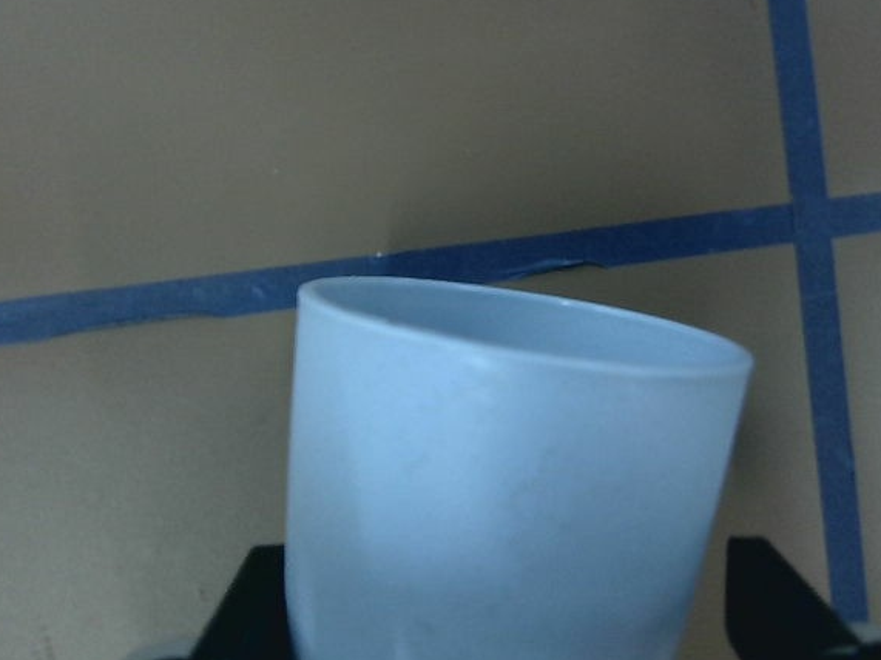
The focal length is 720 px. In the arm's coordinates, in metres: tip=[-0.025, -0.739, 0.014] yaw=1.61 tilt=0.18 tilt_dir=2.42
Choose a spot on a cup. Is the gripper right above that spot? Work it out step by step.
Cup: at (511, 452)
Spot straight below the gripper: (503, 557)
Gap right in the image ≈ -0.008 m
Gap up in the image ≈ 0.034 m
Image right, in the arm's axes = (cos(yaw), sin(yaw)) = (cos(1.61), sin(1.61)) = (-0.039, 0.999)
Image up, in the arm's axes = (-sin(yaw), cos(yaw)) = (-0.999, -0.039)
Move = gap right × image right + gap up × image up = -0.008 × (-0.039, 0.999) + 0.034 × (-0.999, -0.039) = (-0.034, -0.009) m
New position = tip + move = (-0.025, -0.739) + (-0.034, -0.009) = (-0.059, -0.748) m
Distance to move = √((-0.034)² + (-0.009)²) = 0.035 m
Lined up (within 0.02 m)? 0.035 ≥ 0.02, so no
